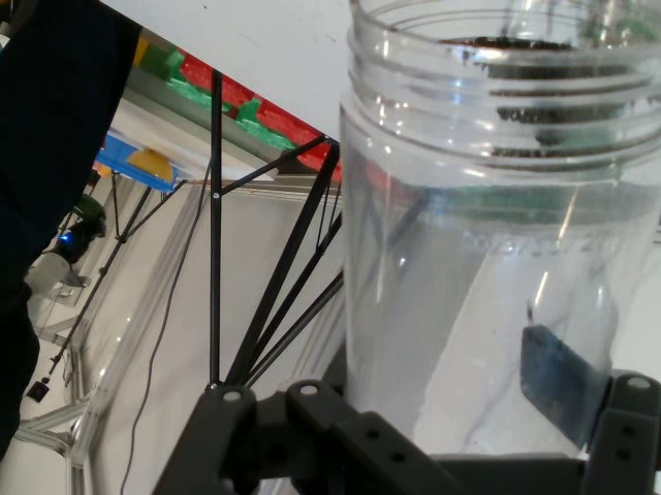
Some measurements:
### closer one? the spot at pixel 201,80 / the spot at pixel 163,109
spot at pixel 201,80

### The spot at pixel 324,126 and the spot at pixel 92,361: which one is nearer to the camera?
spot at pixel 324,126

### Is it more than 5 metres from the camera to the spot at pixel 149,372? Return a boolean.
False

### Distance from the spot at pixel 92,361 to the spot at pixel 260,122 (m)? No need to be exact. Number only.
2.2

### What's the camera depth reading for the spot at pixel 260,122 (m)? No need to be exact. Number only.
1.2

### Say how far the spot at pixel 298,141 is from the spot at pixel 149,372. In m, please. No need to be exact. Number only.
1.5

